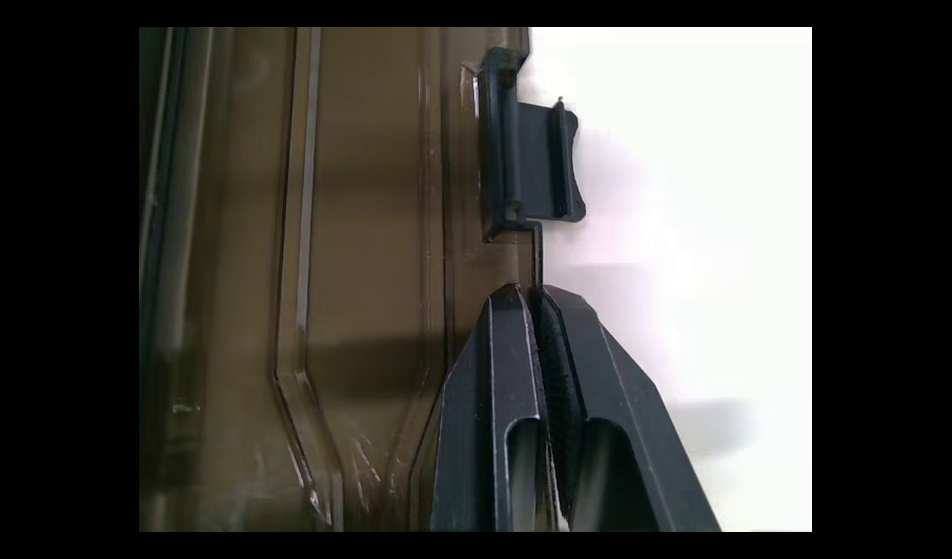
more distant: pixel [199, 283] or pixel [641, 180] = pixel [641, 180]
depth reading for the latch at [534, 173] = 11 cm
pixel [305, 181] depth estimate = 10 cm
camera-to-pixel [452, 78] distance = 12 cm
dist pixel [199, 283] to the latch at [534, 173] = 8 cm
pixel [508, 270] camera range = 11 cm
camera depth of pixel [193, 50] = 10 cm
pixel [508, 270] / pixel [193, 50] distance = 9 cm
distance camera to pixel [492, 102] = 10 cm
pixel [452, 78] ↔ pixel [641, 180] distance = 6 cm
